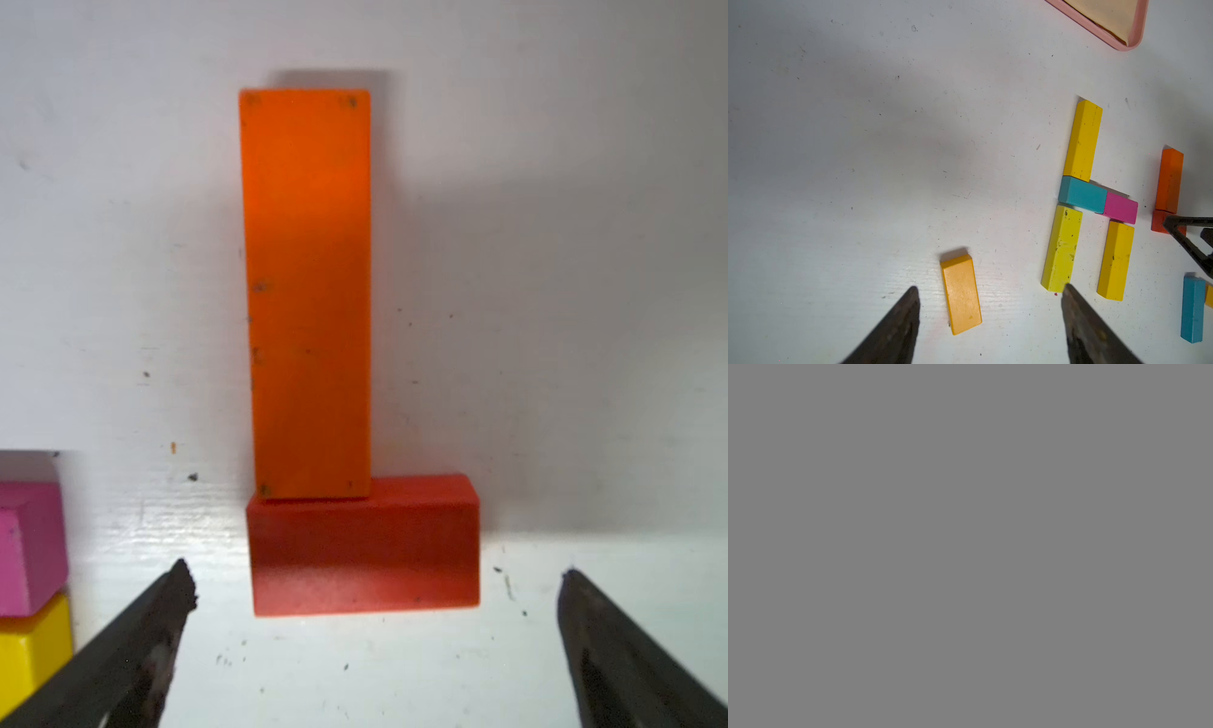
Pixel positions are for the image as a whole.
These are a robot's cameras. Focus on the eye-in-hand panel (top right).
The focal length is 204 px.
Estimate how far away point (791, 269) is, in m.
0.155
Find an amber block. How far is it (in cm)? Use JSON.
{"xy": [960, 294], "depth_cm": 18.6}
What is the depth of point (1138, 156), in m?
0.294
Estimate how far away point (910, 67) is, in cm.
18.8
